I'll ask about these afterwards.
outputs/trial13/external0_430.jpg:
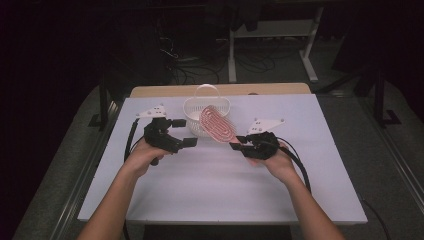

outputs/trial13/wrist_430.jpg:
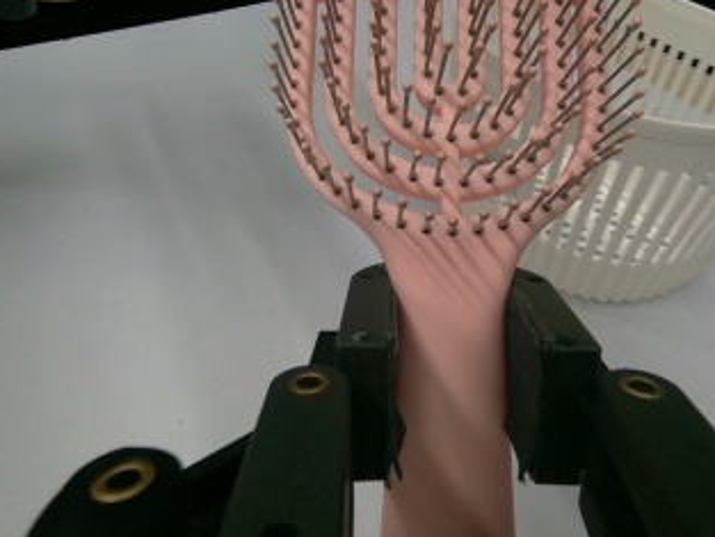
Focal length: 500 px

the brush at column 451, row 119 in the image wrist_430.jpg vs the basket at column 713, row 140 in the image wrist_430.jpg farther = the basket
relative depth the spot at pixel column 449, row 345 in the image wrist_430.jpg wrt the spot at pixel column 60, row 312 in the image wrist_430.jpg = -6 inches
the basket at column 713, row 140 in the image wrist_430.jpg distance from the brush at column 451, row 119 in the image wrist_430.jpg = 5 inches
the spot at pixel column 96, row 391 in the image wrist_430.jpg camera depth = 8 inches
